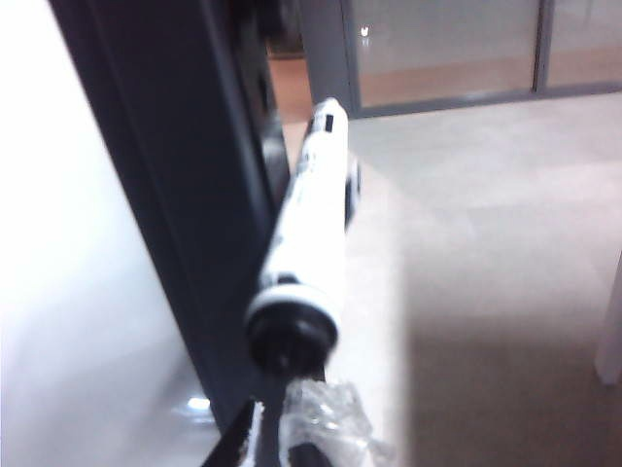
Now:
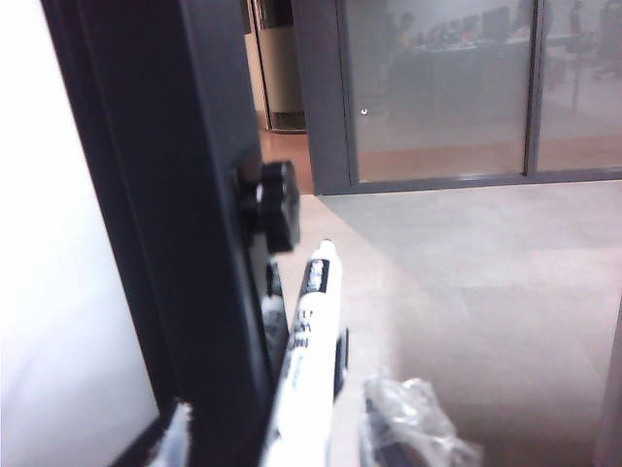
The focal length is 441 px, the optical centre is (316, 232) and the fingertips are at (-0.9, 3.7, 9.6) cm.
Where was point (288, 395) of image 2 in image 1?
[292, 208]
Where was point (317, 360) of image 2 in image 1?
[325, 182]
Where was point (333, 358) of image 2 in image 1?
[343, 194]
